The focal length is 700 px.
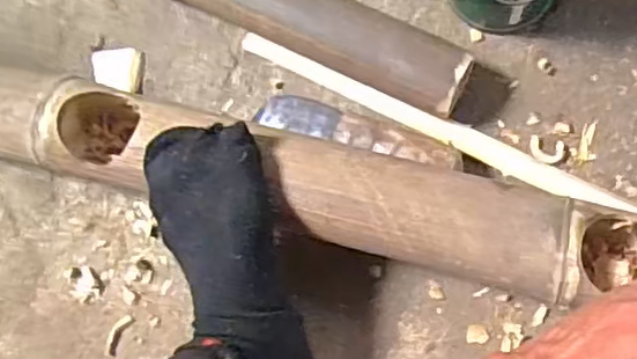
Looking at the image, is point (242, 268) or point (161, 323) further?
point (161, 323)

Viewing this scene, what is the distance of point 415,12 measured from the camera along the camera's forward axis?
0.635m

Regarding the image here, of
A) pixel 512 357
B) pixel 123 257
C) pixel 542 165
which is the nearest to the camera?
pixel 512 357

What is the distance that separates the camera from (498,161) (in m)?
0.589

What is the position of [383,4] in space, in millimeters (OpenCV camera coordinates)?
(61, -160, 638)

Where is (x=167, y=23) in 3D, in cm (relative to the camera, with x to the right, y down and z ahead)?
(-13.7, -14.5, 68.3)

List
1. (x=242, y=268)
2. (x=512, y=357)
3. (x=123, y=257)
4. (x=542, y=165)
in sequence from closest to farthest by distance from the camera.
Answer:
(x=512, y=357), (x=242, y=268), (x=542, y=165), (x=123, y=257)

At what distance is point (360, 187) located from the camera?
511mm

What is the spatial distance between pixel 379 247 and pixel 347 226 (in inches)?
1.11

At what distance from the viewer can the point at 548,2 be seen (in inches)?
24.15

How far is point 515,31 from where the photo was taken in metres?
0.611

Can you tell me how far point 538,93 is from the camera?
59.8cm

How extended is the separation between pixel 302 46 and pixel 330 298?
0.711ft

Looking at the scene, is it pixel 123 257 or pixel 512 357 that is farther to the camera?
pixel 123 257

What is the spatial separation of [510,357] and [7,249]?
0.474 m

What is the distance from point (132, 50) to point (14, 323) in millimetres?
265

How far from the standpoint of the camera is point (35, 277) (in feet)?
2.163

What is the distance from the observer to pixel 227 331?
1.672ft

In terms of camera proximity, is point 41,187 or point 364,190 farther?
point 41,187

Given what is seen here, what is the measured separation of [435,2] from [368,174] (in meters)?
0.208

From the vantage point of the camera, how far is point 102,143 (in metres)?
0.627

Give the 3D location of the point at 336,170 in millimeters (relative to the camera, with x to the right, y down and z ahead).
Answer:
(15, -6, 515)

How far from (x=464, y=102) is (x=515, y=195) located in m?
0.138
